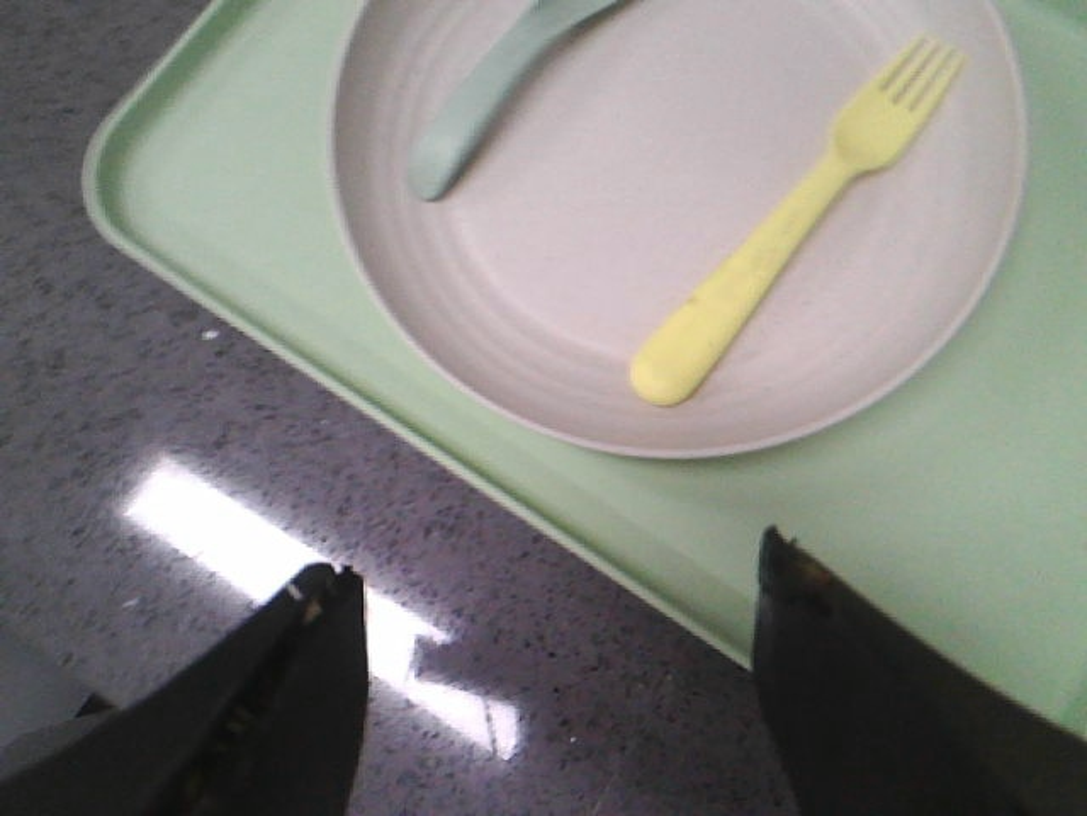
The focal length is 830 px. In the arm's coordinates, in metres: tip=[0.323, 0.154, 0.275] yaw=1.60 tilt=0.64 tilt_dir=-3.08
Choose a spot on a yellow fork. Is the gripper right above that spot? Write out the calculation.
Yellow fork: pixel (782, 238)
Spot straight below the gripper: (570, 622)
Error right in the image ≈ 0.076 m
Error up in the image ≈ 0.125 m
Image right, in the arm's axes = (cos(yaw), sin(yaw)) = (cos(1.60), sin(1.60)) = (-0.029, 1.000)
Image up, in the arm's axes = (-sin(yaw), cos(yaw)) = (-1.000, -0.029)
Move = error right · image right + error up · image up = 0.076 · (-0.029, 1.000) + 0.125 · (-1.000, -0.029) = (-0.127, 0.072) m
Target = tip + move = (0.323, 0.154) + (-0.127, 0.072) = (0.196, 0.226) m
Length of the move = √((-0.127)² + 0.072²) = 0.146 m
Lined up (within 0.02 m)? 0.146 ≥ 0.02, so no
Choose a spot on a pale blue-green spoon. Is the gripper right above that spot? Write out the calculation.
Pale blue-green spoon: pixel (484, 94)
Spot straight below the gripper: (570, 622)
Error right in the image ≈ -0.025 m
Error up in the image ≈ 0.176 m
Image right, in the arm's axes = (cos(yaw), sin(yaw)) = (cos(1.60), sin(1.60)) = (-0.029, 1.000)
Image up, in the arm's axes = (-sin(yaw), cos(yaw)) = (-1.000, -0.029)
Move = error right · image right + error up · image up = -0.025 · (-0.029, 1.000) + 0.176 · (-1.000, -0.029) = (-0.175, -0.030) m
Target = tip + move = (0.323, 0.154) + (-0.175, -0.030) = (0.148, 0.124) m
Length of the move = √((-0.175)² + (-0.030)²) = 0.178 m
Lined up (within 0.02 m)? 0.178 ≥ 0.02, so no
